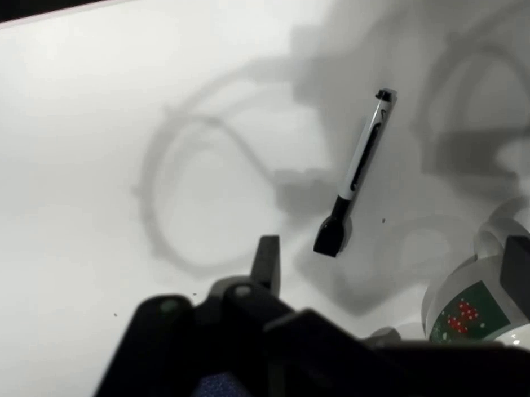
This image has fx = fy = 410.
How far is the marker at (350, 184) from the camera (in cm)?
28.0
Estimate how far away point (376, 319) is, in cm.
33.5
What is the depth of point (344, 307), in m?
0.331
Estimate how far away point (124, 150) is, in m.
0.283
